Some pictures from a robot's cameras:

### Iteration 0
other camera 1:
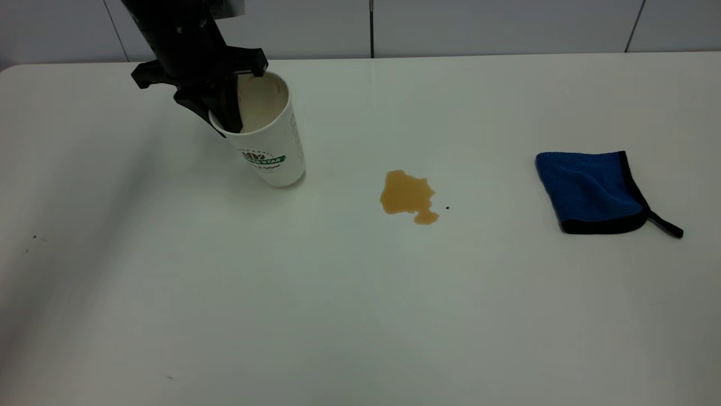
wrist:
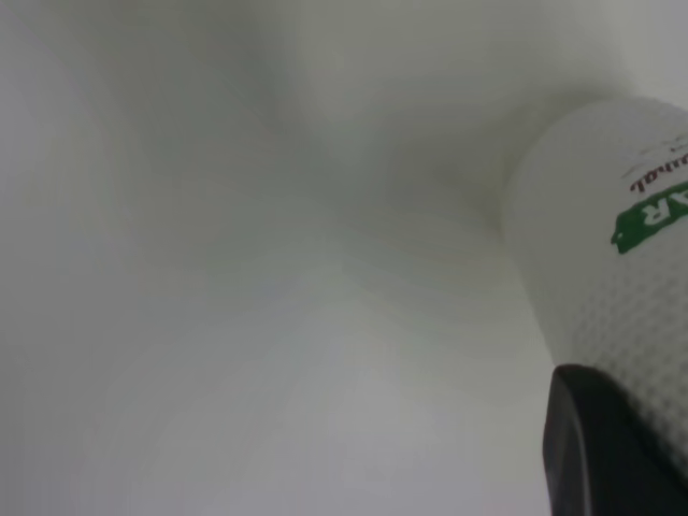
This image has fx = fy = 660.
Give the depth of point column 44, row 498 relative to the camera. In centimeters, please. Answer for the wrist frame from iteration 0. 21.6
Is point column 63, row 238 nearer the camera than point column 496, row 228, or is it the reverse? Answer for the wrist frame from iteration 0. point column 63, row 238

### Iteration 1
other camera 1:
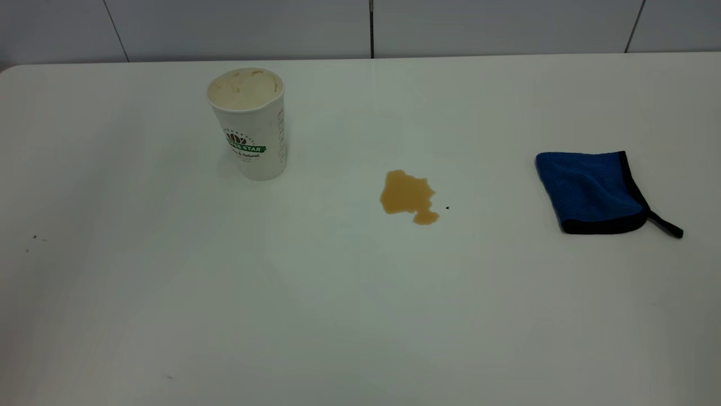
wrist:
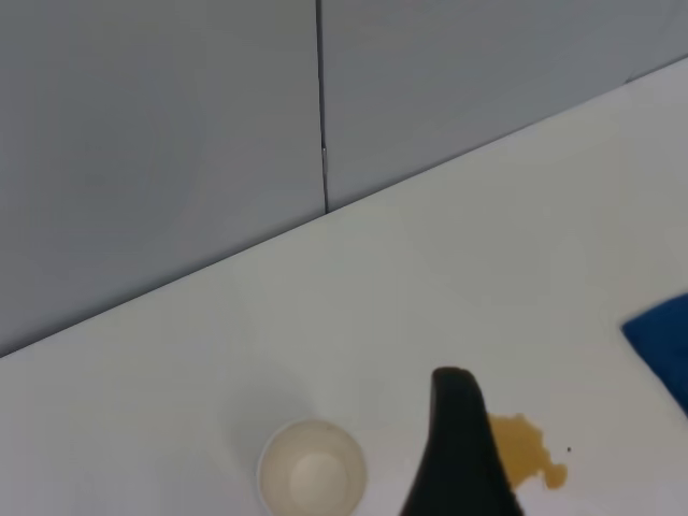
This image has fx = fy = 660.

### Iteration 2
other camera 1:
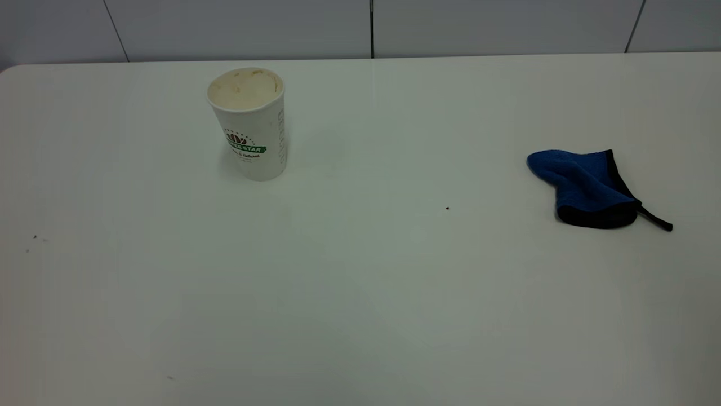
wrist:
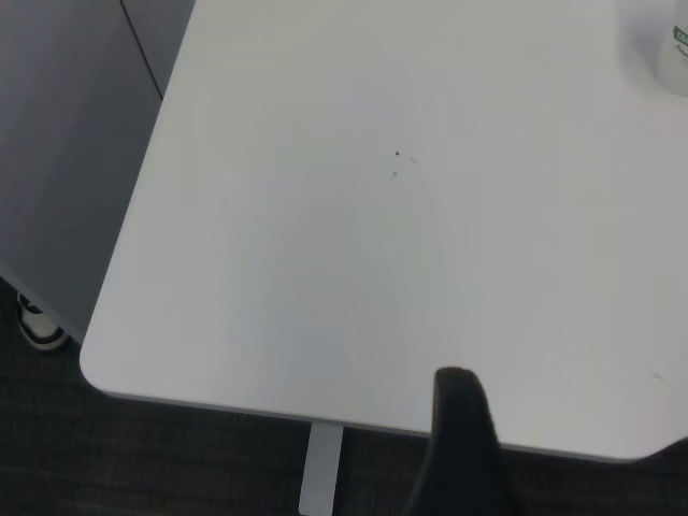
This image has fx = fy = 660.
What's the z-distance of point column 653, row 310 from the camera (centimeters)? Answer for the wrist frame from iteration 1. 71.5
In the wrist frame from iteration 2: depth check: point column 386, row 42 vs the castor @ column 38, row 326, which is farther castor @ column 38, row 326
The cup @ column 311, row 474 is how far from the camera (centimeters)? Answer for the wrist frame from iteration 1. 63.9
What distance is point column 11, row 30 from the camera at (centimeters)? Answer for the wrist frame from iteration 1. 37.6
